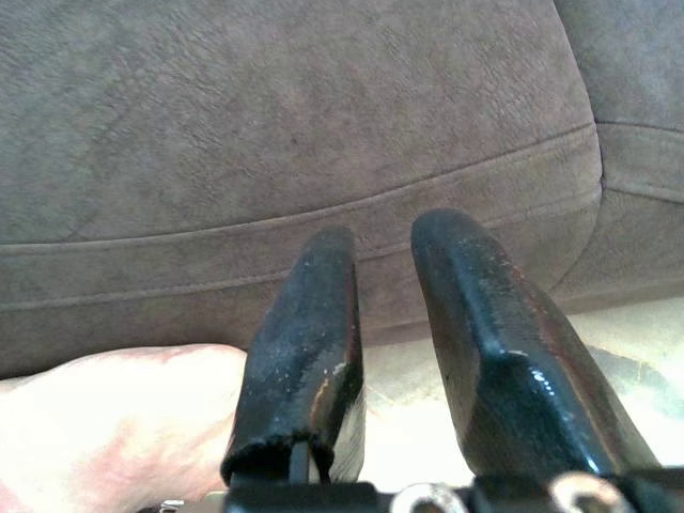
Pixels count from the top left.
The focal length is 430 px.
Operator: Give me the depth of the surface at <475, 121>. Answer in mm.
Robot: Its depth is about 233 mm.
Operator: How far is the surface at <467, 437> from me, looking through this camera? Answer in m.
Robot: Roughly 0.075 m from the viewpoint.
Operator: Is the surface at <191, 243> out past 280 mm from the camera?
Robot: no
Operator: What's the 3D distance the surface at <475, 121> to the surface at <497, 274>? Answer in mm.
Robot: Close to 188 mm.
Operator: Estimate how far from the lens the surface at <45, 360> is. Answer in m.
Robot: 0.254 m or so.
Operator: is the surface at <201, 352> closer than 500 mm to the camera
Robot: yes
